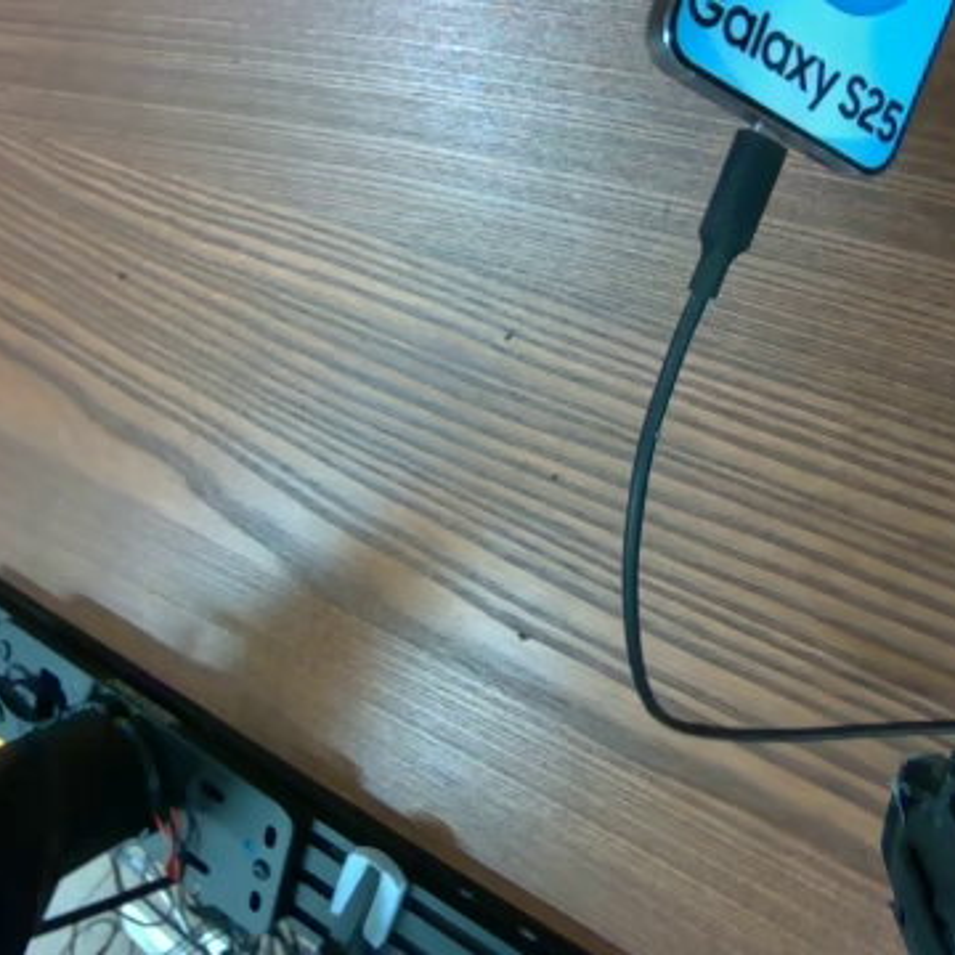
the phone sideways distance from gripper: Right by 6.6cm
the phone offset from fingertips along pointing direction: 11.7cm
